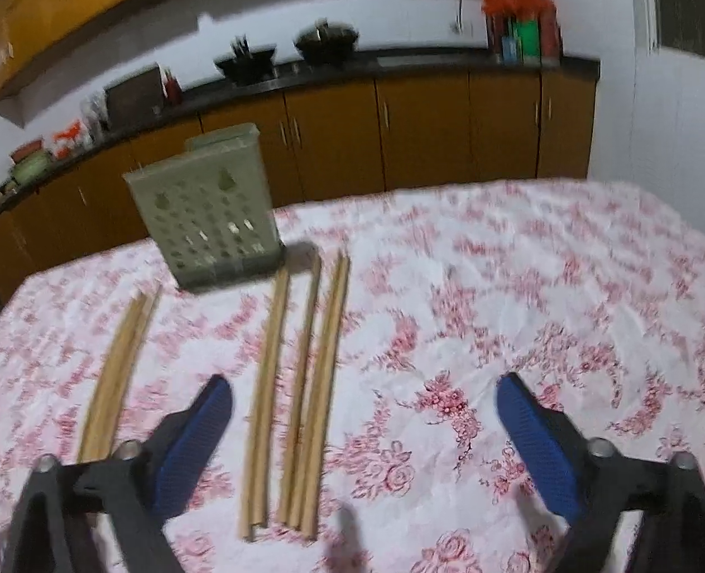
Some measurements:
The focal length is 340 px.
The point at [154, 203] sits 287 millimeters from the camera.
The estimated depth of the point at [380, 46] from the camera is 1576 millimeters.
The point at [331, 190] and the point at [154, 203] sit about 1291 millimeters from each other.
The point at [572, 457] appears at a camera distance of 67 millimeters.
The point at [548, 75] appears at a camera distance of 1199 millimeters.
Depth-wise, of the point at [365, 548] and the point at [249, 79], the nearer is the point at [365, 548].
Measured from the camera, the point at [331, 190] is 1524 millimeters away.
